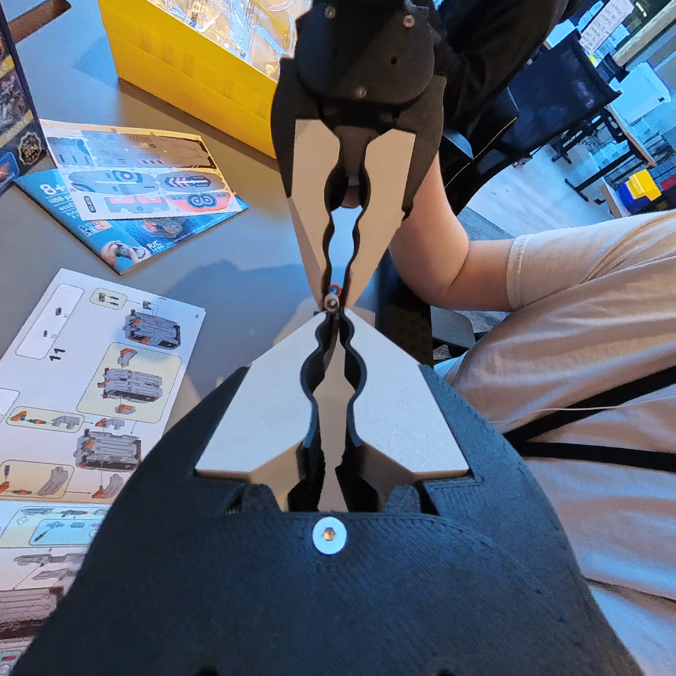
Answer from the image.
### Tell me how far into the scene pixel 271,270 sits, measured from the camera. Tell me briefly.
The camera is 37.0 cm from pixel 271,270.

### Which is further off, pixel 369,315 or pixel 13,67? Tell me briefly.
Pixel 369,315, by depth.

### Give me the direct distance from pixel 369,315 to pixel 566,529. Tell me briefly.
Around 31.2 cm, point to point.

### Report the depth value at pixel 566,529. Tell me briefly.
Roughly 26.5 cm.

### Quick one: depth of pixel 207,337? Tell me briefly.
Pixel 207,337 sits about 30.0 cm away.

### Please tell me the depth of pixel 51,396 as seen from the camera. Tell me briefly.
It's roughly 22.3 cm from the lens.

